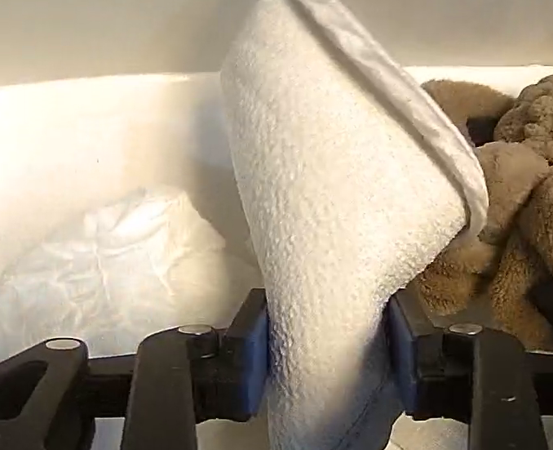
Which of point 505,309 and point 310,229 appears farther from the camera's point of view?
point 505,309

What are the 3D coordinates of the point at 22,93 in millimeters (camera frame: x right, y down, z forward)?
(-98, -48, 215)

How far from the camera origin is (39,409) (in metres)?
0.078

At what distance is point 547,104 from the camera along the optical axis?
21.6 centimetres

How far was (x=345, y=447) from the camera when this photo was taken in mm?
137

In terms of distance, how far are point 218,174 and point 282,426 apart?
0.359ft

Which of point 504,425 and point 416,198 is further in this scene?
point 416,198

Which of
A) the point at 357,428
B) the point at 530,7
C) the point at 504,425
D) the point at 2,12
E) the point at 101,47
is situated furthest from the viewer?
the point at 530,7

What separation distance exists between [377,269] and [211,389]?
0.050 metres

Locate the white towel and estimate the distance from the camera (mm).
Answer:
(325, 186), 141 mm

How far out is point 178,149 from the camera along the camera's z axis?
0.222 metres

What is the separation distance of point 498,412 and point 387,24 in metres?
0.184

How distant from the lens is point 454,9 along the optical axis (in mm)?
225

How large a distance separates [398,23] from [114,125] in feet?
0.383

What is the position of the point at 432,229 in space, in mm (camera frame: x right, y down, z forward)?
(38, 1, 144)

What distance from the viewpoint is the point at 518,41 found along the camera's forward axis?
0.255m

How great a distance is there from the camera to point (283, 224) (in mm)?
142

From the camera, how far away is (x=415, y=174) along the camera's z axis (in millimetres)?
144
